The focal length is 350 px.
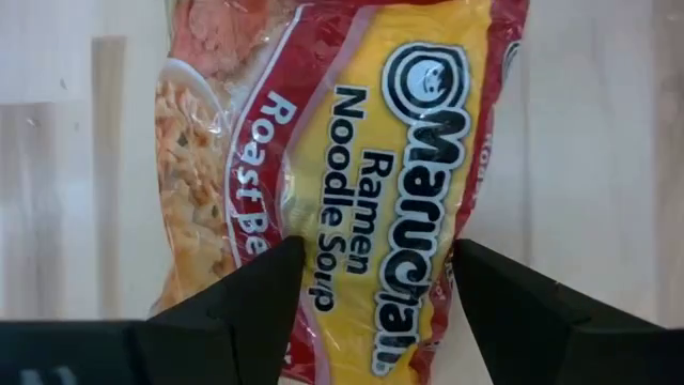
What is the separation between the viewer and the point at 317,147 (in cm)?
9.4

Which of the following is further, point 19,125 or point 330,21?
point 19,125

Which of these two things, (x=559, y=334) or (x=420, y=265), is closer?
(x=559, y=334)

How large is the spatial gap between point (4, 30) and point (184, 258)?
0.129 meters

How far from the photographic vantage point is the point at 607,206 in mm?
113

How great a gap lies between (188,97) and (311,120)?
0.040 m

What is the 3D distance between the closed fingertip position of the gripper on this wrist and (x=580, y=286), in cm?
6.9

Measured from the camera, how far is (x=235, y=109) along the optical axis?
0.098 metres

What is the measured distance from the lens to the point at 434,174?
91 mm

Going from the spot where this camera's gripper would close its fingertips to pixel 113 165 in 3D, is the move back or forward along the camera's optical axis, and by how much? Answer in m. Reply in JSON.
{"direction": "forward", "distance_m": 0.033}

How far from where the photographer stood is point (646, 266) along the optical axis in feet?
0.371

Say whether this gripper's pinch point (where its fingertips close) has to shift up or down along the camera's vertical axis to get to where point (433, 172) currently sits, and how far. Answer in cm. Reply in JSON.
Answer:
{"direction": "up", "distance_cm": 2.5}

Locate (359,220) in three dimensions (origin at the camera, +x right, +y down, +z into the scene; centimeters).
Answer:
(0.4, 0.7, 9.5)

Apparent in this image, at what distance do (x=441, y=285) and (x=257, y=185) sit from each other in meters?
0.059

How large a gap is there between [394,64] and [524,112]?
5.3 centimetres

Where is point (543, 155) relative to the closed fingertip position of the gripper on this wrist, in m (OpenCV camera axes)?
(0.055, -0.032, 0.005)

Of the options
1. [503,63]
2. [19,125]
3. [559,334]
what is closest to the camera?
[559,334]

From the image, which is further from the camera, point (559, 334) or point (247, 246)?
point (247, 246)

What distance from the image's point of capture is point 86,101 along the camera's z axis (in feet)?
0.462

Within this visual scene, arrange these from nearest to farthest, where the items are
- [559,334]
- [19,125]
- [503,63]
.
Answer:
[559,334] → [503,63] → [19,125]

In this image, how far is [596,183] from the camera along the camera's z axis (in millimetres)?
113

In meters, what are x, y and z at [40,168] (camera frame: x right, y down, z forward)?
(-0.127, -0.011, 0.143)

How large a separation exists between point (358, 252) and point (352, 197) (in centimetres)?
1.6

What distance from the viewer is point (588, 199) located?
0.113 meters

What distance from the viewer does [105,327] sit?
0.035 meters

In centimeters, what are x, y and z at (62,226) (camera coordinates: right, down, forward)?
(-11.9, 1.3, 14.4)

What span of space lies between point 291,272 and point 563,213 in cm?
9.1
